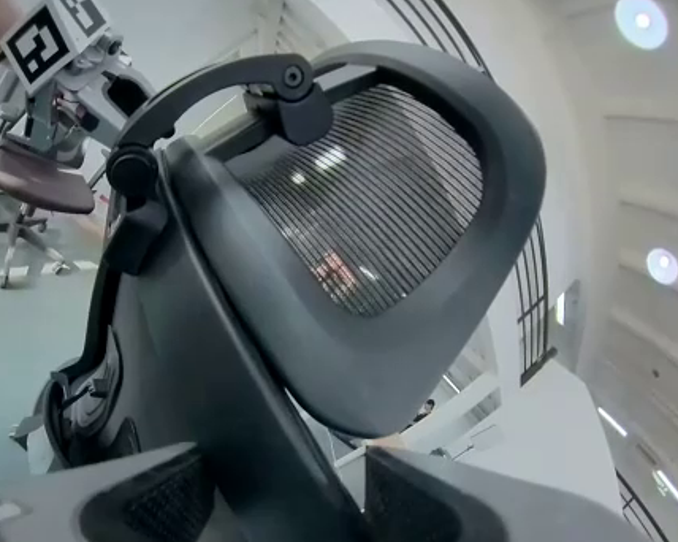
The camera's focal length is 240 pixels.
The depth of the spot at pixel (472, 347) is 13.3 ft.
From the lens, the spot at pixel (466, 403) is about 10.0 ft away.
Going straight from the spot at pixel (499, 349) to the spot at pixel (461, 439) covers 6.0 ft.
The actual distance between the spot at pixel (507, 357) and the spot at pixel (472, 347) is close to 3.9 ft.
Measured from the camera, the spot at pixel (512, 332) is 9.0 ft away.
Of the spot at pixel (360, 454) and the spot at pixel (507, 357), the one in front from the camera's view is the spot at pixel (360, 454).
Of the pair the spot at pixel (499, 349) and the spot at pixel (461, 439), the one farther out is the spot at pixel (461, 439).
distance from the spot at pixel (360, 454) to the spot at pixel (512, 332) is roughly 7.8 ft
